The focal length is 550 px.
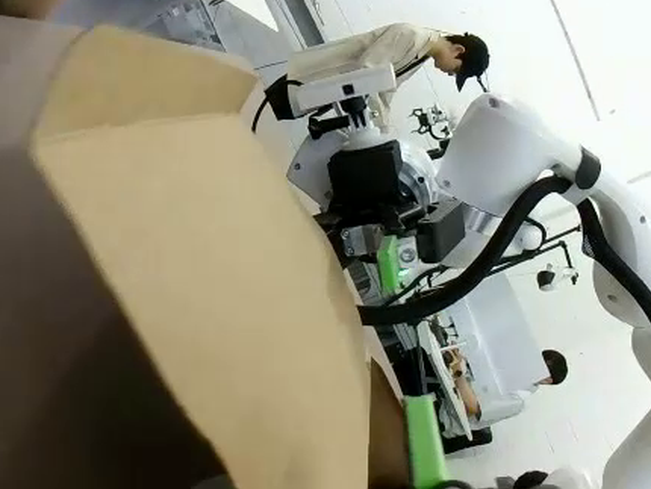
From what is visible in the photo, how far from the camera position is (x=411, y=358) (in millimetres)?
2600

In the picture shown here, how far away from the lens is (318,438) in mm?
186

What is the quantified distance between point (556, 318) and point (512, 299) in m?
0.880

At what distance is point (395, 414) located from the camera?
0.353 meters

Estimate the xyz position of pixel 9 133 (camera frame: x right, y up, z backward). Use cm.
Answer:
(-14.5, 5.3, -22.2)

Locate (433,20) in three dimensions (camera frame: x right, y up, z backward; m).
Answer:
(0.732, 1.549, -3.533)

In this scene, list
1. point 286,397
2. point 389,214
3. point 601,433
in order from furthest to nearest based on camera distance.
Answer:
point 601,433 → point 389,214 → point 286,397

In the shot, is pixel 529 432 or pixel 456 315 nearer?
pixel 456 315

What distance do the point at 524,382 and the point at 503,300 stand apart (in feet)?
1.357

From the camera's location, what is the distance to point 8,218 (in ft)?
0.670

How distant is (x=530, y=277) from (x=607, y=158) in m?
1.411

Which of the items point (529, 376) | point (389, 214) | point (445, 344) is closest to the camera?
point (389, 214)

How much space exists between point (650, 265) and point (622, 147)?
11.527ft

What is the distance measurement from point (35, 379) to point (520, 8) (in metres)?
3.959

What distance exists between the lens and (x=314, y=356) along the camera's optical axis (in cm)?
22.5

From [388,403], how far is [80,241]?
21.7cm

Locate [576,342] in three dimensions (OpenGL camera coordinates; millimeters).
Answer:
(1608, -615, -3244)

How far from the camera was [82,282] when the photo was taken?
238mm

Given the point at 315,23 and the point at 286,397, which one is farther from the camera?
the point at 315,23

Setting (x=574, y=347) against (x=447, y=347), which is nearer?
(x=447, y=347)

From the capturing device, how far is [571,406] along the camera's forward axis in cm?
305.4

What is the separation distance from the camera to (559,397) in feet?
10.244

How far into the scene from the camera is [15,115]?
231mm
